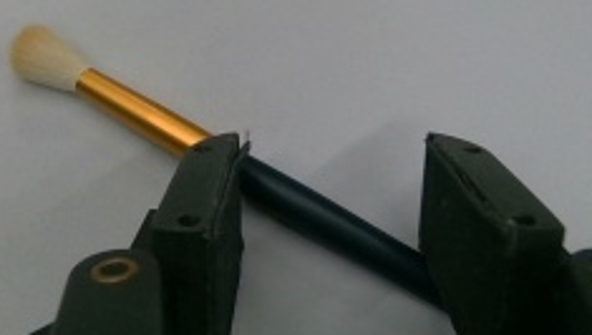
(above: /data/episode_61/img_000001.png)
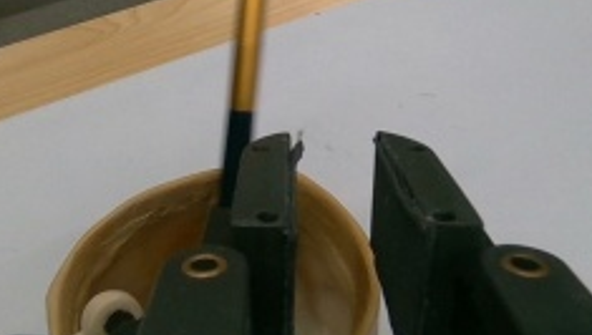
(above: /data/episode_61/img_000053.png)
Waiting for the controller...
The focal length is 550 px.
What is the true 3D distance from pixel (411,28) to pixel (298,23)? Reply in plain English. Somewhere around 2.6 inches.
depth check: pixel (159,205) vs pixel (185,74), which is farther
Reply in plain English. That would be pixel (185,74).
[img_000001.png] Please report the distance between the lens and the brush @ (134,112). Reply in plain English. Approximately 4.5 inches.
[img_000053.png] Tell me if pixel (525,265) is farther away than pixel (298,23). no
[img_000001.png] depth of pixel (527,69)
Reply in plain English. Its depth is about 5.1 inches.
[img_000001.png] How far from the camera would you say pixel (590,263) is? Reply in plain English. 2.7 inches, roughly.
